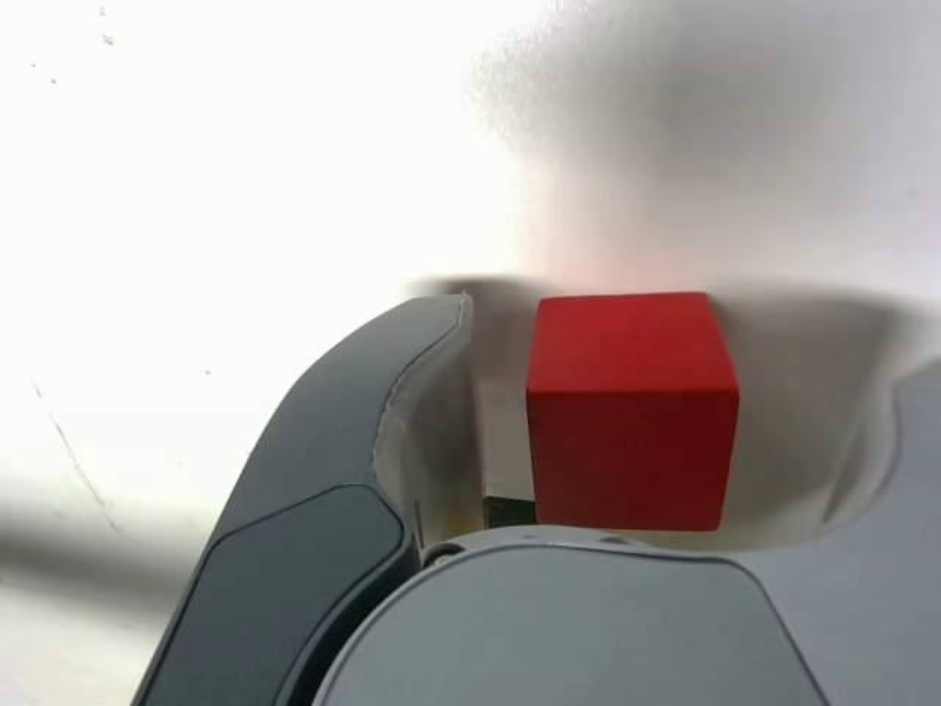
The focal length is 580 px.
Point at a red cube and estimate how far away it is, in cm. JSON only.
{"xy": [632, 389], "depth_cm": 10.7}
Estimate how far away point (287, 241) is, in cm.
14.8
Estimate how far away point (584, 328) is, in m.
0.127
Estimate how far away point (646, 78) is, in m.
0.114
